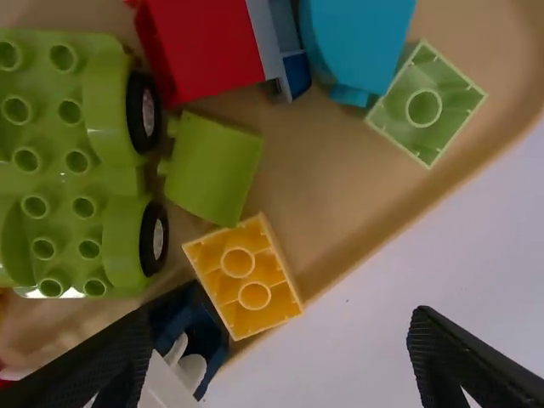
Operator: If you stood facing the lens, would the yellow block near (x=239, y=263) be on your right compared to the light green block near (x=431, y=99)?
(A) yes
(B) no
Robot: A
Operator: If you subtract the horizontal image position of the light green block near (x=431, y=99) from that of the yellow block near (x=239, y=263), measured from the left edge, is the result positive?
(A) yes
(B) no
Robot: B
